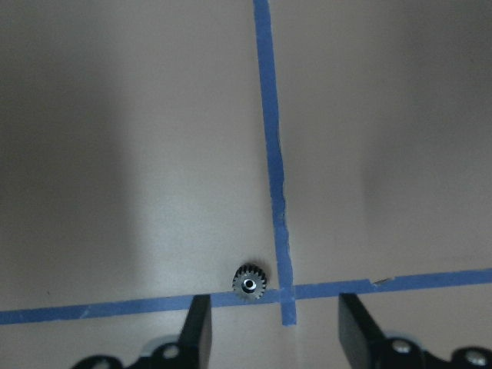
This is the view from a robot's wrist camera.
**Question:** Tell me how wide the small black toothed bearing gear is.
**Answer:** About 2.2 centimeters

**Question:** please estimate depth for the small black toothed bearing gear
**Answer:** About 23.1 centimeters

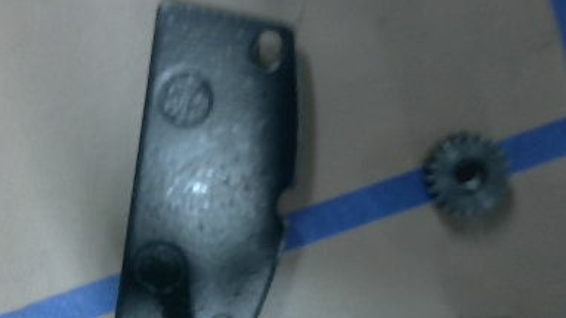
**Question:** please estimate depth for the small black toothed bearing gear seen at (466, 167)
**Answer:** About 17.8 centimeters

